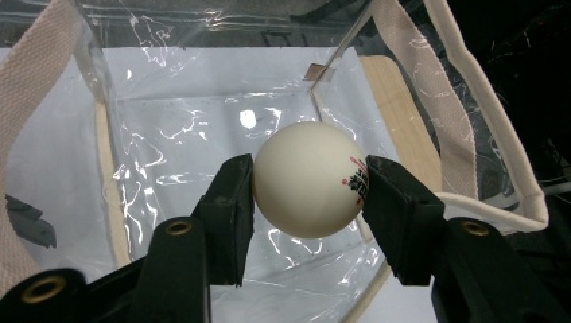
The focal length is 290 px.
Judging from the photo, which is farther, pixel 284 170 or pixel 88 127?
pixel 88 127

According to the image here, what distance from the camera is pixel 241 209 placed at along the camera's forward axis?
77 mm

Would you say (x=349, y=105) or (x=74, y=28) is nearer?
(x=74, y=28)

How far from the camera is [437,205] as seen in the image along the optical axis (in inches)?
2.68

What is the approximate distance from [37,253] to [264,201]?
24.6cm

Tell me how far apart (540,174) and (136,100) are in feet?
6.012

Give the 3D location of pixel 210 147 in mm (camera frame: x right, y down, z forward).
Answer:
(-78, -15, 309)

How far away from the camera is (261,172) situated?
8.7cm

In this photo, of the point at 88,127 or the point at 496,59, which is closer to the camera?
the point at 88,127

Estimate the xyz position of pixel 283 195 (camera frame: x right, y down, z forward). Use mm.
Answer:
(0, 10, 82)

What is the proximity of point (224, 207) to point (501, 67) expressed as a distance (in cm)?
195.4

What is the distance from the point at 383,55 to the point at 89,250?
461 mm

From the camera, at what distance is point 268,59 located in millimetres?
374

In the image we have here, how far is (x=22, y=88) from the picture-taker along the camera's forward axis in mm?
136

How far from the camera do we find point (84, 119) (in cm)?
27.7

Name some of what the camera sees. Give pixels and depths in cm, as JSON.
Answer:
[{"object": "white ball", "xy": [310, 187], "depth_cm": 7.9}]

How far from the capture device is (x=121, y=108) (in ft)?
0.961

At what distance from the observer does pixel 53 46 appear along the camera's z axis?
14.4 cm
